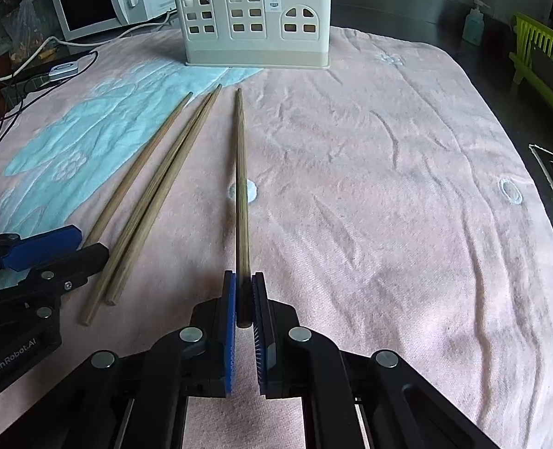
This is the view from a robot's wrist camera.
Q: Of the holder at (255, 16) and the spot at (114, 62), which lies nearer to the camera?
Options: the holder at (255, 16) | the spot at (114, 62)
A: the holder at (255, 16)
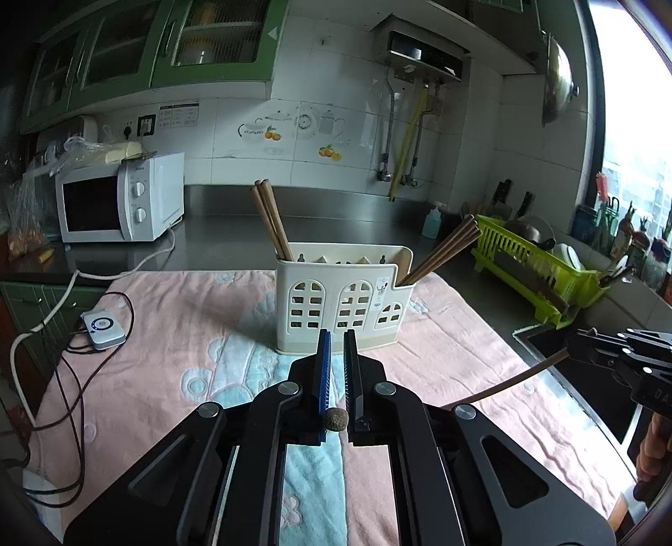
Q: Of the white utensil holder at (342, 300) and the white microwave at (122, 202), which lies nearer to the camera?
Options: the white microwave | the white utensil holder
A: the white utensil holder
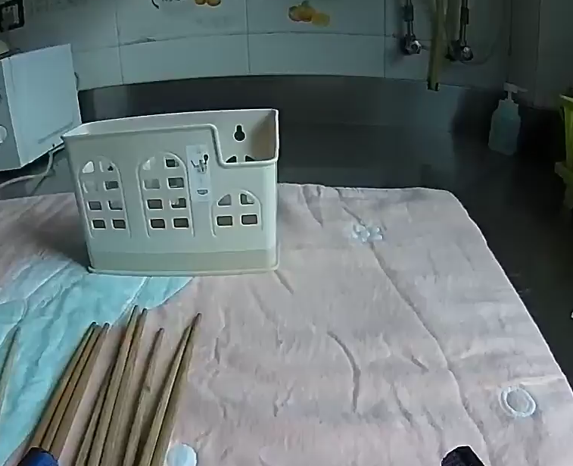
Q: Of the spot at (417, 165) and the spot at (158, 204), which lies nearer to the camera?
Options: the spot at (417, 165) | the spot at (158, 204)
A: the spot at (158, 204)
